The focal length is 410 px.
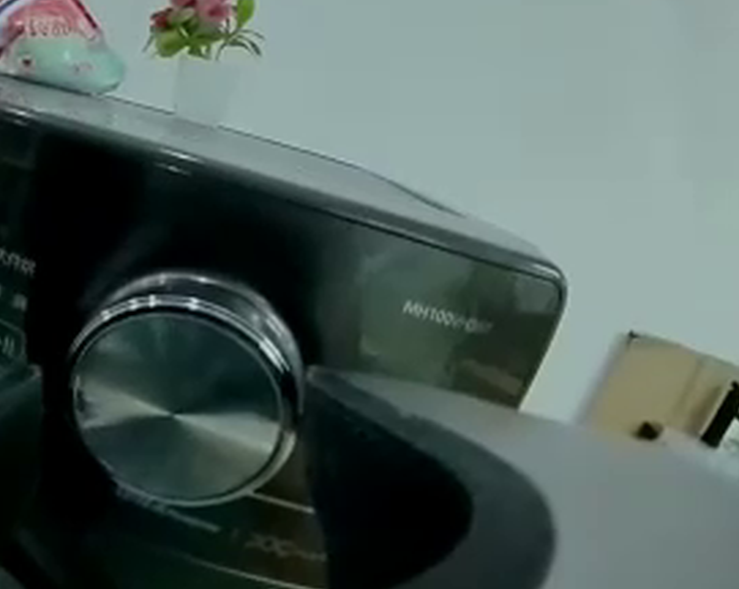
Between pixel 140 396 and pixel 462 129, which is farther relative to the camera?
pixel 462 129

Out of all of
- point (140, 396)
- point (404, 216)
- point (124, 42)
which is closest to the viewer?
point (140, 396)

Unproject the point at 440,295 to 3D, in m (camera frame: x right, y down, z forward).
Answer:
(0.020, 0.001, 0.127)

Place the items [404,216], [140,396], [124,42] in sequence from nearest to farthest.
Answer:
[140,396] < [404,216] < [124,42]

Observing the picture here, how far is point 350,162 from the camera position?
862 millimetres

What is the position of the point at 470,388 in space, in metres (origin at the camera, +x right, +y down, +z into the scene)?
(0.031, 0.029, 0.139)

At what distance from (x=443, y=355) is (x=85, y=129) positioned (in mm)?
124

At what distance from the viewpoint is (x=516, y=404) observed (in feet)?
0.480

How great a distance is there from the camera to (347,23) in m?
0.763

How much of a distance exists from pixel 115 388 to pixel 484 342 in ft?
0.342

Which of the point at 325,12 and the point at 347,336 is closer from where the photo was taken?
the point at 347,336

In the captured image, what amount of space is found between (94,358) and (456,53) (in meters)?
0.928

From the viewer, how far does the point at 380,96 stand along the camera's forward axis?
2.707 ft

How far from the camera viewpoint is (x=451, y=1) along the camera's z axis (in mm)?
783

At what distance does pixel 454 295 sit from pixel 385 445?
0.160ft

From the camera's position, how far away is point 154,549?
0.135 meters

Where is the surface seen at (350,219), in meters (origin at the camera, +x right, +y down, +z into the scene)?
(-0.005, -0.020, 0.114)

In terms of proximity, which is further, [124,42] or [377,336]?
[124,42]

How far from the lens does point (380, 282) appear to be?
121 mm

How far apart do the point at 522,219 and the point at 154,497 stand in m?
0.962

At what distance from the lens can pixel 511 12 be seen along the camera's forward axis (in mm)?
812

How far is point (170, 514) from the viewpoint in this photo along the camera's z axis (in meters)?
0.130
